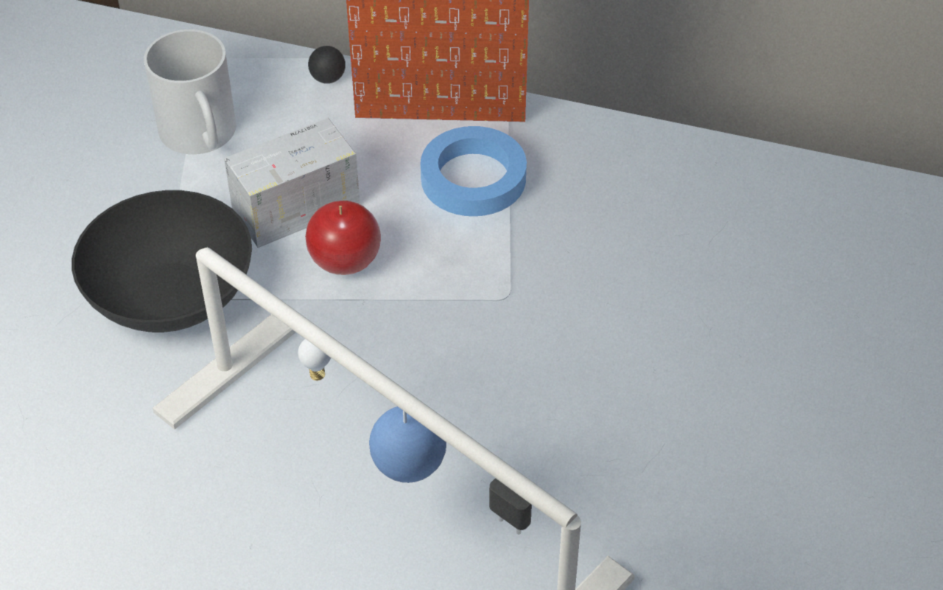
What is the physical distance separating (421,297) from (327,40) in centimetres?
72.9

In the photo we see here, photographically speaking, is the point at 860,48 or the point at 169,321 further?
the point at 860,48

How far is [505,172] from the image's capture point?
69.79 inches

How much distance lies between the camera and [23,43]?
1917mm

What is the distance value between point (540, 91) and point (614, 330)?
673mm

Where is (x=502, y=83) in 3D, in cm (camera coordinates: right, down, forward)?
(3.4, -23.0, 178.2)

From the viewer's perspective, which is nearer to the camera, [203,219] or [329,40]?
[203,219]

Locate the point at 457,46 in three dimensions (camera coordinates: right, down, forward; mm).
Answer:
(-15, -266, 1744)

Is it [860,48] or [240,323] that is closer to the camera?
[240,323]

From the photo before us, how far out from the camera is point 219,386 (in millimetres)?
1569

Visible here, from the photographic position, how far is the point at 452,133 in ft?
5.83

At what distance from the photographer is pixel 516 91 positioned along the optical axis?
1789mm

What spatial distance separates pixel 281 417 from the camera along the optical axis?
61.36 inches

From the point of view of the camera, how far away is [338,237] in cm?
162.4

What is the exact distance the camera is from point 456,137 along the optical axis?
1.77 m

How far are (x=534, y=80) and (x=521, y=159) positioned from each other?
484 millimetres

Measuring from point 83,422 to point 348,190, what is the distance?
0.37 metres

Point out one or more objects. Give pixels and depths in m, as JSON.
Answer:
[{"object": "box", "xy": [291, 180], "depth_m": 1.657}]
